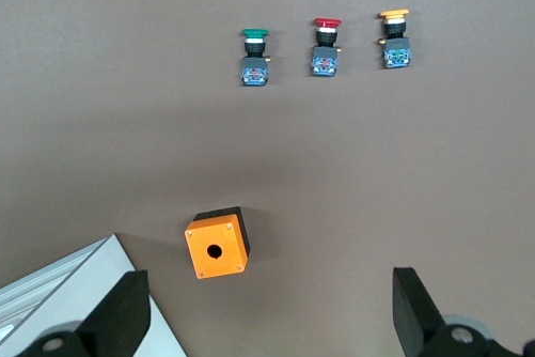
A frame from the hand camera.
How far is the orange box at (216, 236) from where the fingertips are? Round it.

Roughly 0.45 meters

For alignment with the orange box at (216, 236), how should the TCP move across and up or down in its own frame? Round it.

Left: 0.10 meters, down: 0.15 meters

